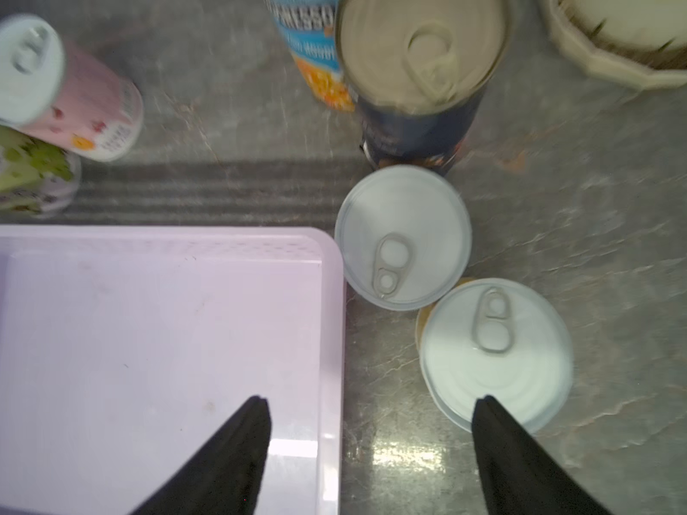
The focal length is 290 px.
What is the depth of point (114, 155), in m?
0.250
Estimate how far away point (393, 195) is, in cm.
16.0
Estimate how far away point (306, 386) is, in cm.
21.7
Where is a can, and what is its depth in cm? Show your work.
Location: (47, 90)
Endpoints: (28, 135), (85, 53)
Span in pixels = √((85 − 28)² + (135 − 53)²) = 100 px
Real span ≈ 6.8 cm
Distance from the camera = focal length × real span / span in pixels = 290 × 6.8 / 100 = 19.7 cm
